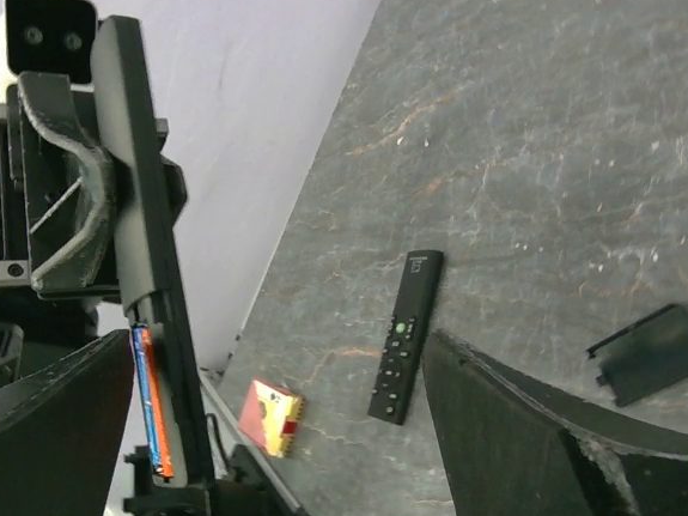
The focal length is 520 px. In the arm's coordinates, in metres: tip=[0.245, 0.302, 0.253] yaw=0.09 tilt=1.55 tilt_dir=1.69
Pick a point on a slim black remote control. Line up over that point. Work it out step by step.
Slim black remote control: pixel (425, 261)
Spot straight below the gripper: (674, 479)
Error right in the image ~ -0.107 m
Error up in the image ~ 0.207 m
Image right, in the arm's axes = (cos(yaw), sin(yaw)) = (cos(0.09), sin(0.09)) = (0.996, 0.090)
Image up, in the arm's axes = (-sin(yaw), cos(yaw)) = (-0.090, 0.996)
Move = error right * image right + error up * image up = -0.107 * (0.996, 0.090) + 0.207 * (-0.090, 0.996) = (-0.125, 0.197) m
New position = tip + move = (0.245, 0.302) + (-0.125, 0.197) = (0.120, 0.499) m
Distance to move = sqrt((-0.125)**2 + 0.197**2) = 0.233 m
Lined up before moving (within 0.02 m)? 0.233 >= 0.02, so no
